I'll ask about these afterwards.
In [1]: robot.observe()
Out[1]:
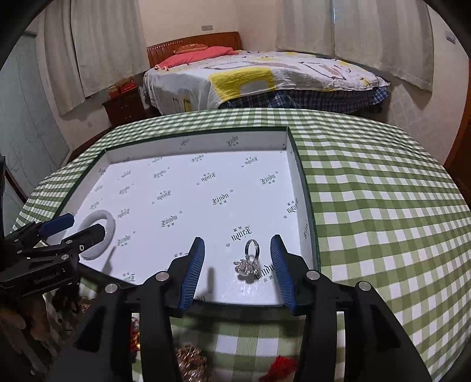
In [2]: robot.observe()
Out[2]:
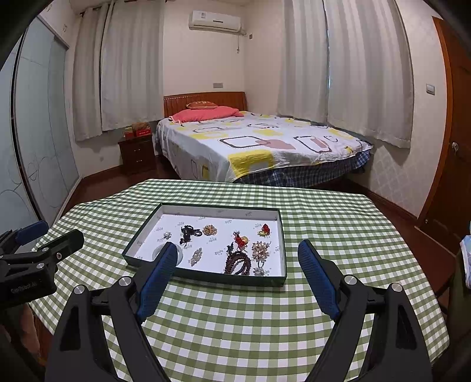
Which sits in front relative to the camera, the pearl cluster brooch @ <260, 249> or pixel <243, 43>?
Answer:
The pearl cluster brooch @ <260, 249>
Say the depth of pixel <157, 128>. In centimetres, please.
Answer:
Approx. 218.9 cm
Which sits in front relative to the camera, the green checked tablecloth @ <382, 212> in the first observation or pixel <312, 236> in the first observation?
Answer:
Pixel <312, 236> in the first observation
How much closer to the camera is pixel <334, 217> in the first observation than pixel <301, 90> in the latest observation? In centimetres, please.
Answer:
153.7 cm
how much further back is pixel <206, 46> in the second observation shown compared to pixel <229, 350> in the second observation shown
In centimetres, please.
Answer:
Approx. 187.3 cm
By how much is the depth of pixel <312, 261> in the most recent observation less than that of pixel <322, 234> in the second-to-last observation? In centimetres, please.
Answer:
5.8 cm
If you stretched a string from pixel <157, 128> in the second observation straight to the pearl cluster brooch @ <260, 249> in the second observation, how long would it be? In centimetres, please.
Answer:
Approx. 240.7 cm
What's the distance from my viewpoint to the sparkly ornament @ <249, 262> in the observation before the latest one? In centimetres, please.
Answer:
Approx. 13.6 cm
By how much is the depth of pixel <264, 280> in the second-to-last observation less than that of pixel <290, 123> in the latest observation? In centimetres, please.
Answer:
157.3 cm
